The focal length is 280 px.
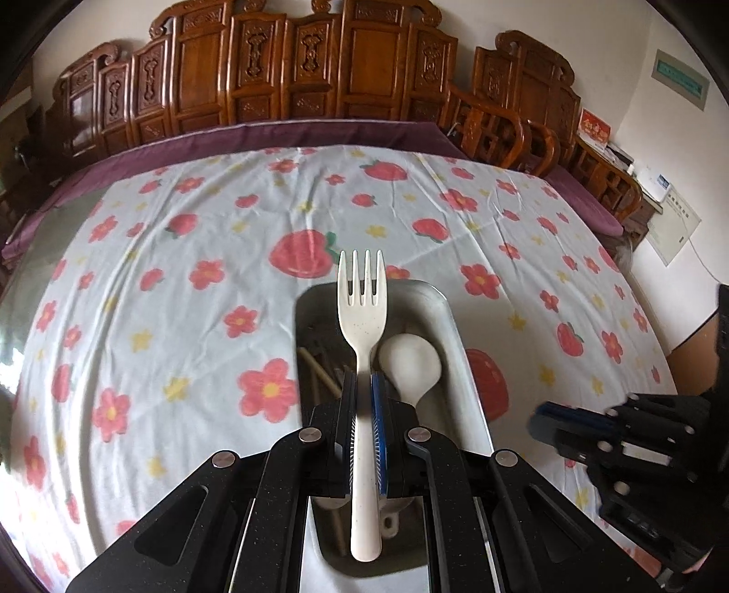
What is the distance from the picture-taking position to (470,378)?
18.6 centimetres

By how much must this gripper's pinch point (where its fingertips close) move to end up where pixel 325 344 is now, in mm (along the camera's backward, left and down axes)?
(-113, 34, -5)

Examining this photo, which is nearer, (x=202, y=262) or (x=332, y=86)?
(x=202, y=262)

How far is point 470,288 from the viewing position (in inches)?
12.19

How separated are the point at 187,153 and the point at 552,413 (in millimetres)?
1050

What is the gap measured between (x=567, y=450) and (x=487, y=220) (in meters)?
0.381

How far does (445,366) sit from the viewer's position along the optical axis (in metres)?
0.228

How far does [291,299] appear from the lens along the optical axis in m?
0.271

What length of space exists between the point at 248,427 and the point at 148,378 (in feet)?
0.373

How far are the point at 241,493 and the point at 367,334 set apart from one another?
9.5cm

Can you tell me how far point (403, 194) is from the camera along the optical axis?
0.408 metres

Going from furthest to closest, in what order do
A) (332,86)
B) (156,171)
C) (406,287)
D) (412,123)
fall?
(412,123) > (332,86) > (156,171) > (406,287)

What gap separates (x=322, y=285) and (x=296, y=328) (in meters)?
0.040

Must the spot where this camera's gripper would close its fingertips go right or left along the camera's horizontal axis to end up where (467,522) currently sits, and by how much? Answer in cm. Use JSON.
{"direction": "right", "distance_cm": 2.3}

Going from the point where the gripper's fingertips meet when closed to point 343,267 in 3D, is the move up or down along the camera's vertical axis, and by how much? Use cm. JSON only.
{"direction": "up", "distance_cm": 5.9}

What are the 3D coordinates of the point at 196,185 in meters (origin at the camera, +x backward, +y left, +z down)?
(-0.377, 0.282, -0.210)

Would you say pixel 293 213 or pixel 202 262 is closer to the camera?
pixel 202 262

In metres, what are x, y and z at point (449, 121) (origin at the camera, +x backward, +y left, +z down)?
(-0.920, -0.349, -0.773)

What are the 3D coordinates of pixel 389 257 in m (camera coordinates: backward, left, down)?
(-0.320, -0.029, -0.061)

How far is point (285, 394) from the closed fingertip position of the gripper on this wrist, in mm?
113

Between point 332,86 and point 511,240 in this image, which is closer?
point 511,240

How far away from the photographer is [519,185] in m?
0.521

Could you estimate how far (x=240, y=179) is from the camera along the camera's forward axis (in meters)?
0.392

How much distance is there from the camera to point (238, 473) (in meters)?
0.064

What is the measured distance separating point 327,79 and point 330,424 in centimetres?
118.5

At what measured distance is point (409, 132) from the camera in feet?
2.890

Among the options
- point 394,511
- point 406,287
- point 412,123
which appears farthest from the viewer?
point 412,123
